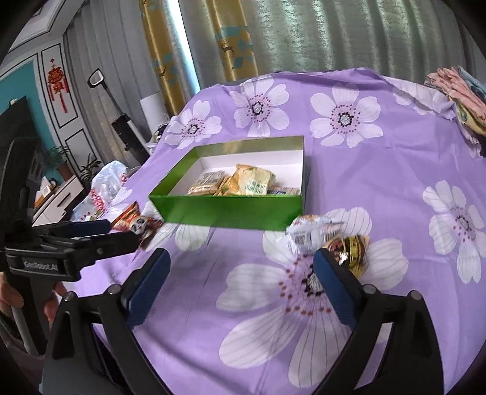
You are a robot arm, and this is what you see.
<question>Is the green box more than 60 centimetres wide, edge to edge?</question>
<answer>nope</answer>
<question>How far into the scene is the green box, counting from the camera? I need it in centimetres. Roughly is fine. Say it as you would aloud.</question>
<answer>forty-one centimetres</answer>
